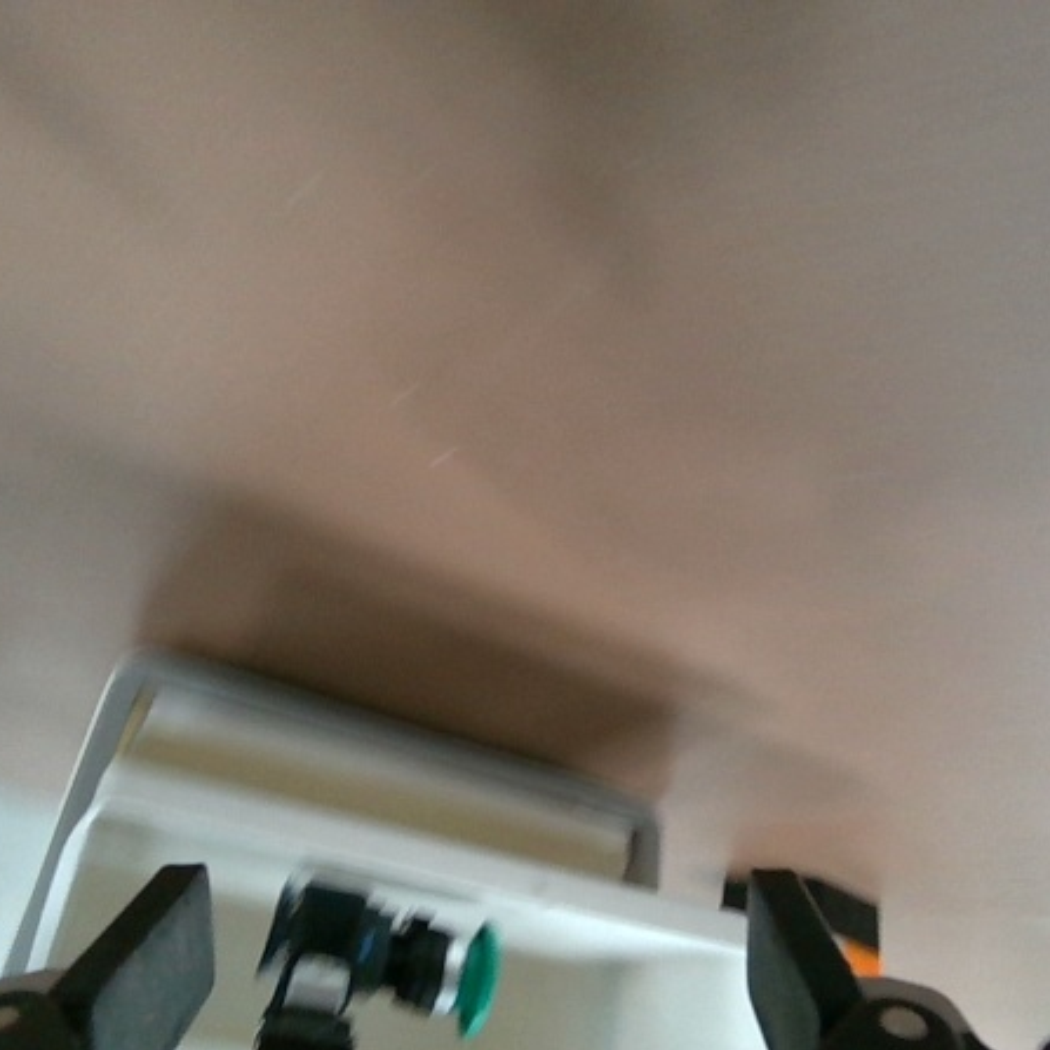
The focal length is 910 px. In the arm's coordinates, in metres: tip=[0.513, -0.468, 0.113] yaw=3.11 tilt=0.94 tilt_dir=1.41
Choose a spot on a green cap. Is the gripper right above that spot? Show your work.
Green cap: at (478, 978)
Going straight down, the gripper lands at: (572, 416)
Gap right in the picture ≈ -0.018 m
Gap up in the picture ≈ -0.223 m
Picture right, in the arm's axes = (cos(yaw), sin(yaw)) = (cos(3.11), sin(3.11)) = (-1.000, 0.032)
Picture up, in the arm's axes = (-sin(yaw), cos(yaw)) = (-0.032, -1.000)
Move = gap right × picture right + gap up × picture up = -0.018 × (-1.000, 0.032) + (-0.223) × (-0.032, -1.000) = (0.025, 0.222) m
New position = tip + move = (0.513, -0.468) + (0.025, 0.222) = (0.538, -0.246) m
Length of the move = √(0.025² + 0.222²) = 0.223 m
Lined up (within 0.02 m)? 0.223 ≥ 0.02, so no
